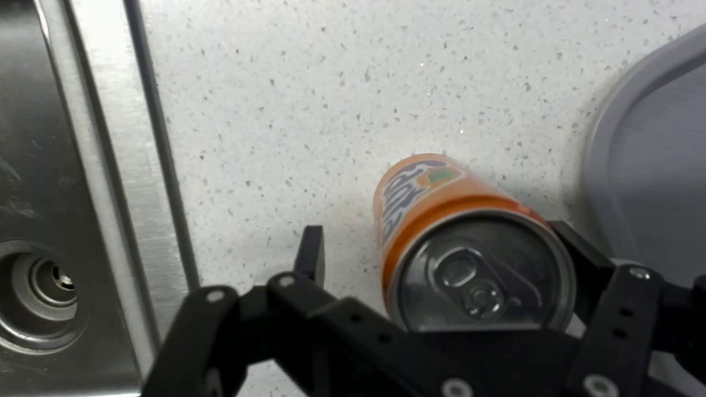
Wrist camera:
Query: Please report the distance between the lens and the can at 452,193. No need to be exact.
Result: It's roughly 5 inches from the lens.
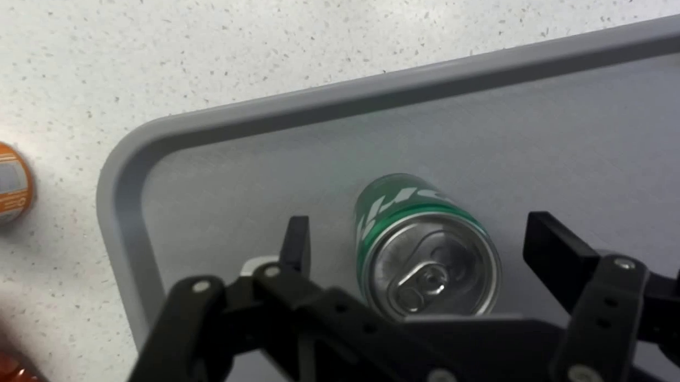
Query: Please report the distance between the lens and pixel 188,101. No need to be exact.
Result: It's roughly 10 inches from the lens.
